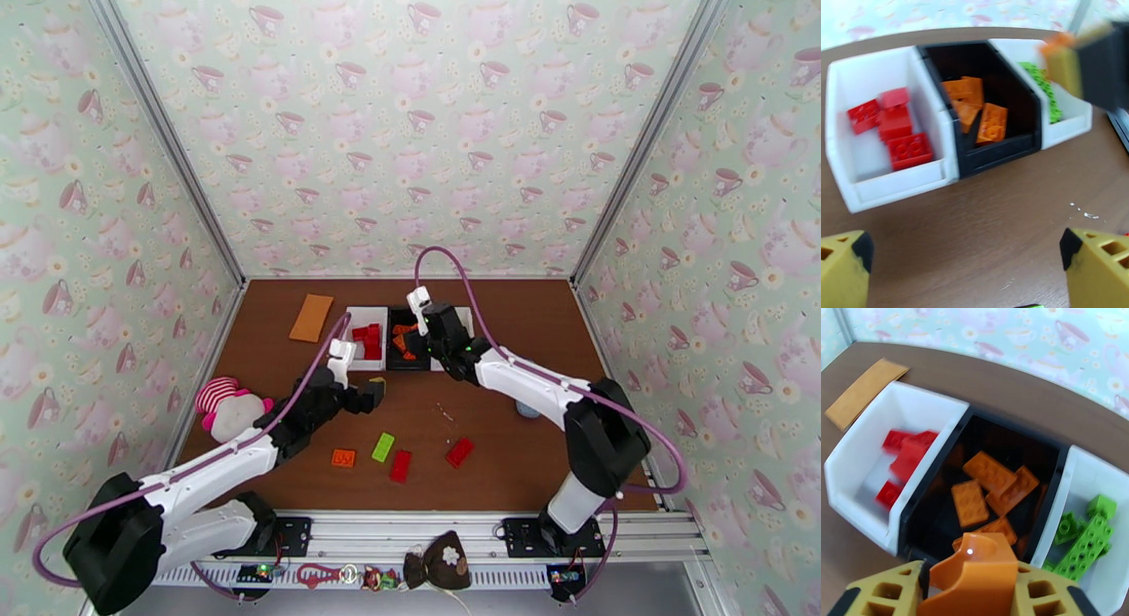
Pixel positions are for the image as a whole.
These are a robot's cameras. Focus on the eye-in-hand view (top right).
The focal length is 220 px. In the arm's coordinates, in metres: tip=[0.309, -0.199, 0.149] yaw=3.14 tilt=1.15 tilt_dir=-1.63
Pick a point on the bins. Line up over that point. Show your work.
Bins: at (899, 186)
Spot straight below the gripper: (946, 270)
Error right in the picture ≈ -0.051 m
Error up in the picture ≈ 0.076 m
Picture right, in the arm's axes = (cos(yaw), sin(yaw)) = (cos(3.14), sin(3.14)) = (-1.000, 0.002)
Picture up, in the arm's axes = (-sin(yaw), cos(yaw)) = (-0.002, -1.000)
Move = error right × picture right + error up × picture up = -0.051 × (-1.000, 0.002) + 0.076 × (-0.002, -1.000) = (0.051, -0.076) m
New position = tip + move = (0.309, -0.199) + (0.051, -0.076) = (0.360, -0.275) m
Length of the move = √(0.051² + (-0.076)²) = 0.092 m
Lined up before the move (within 0.02 m)? 0.092 ≥ 0.02, so no
